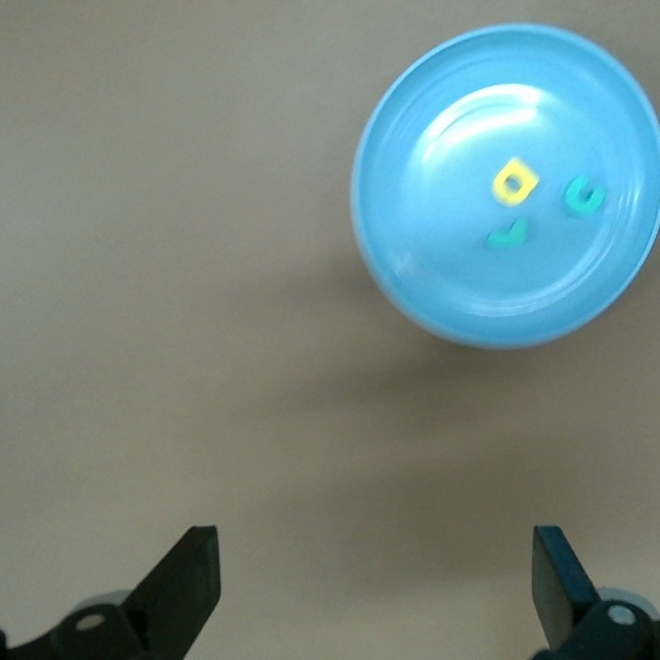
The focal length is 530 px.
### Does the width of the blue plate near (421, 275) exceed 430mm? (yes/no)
no

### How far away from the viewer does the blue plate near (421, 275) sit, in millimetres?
366mm, roughly.

